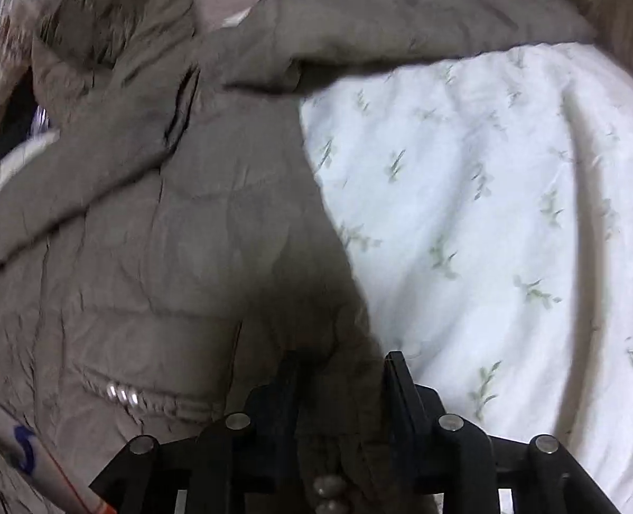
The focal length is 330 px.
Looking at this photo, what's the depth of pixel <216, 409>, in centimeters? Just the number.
12

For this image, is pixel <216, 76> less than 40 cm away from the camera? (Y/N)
Y

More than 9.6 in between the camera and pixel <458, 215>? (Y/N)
N

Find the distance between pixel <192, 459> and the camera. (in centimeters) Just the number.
7

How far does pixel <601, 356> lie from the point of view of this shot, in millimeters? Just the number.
91

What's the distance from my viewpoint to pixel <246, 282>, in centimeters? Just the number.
15

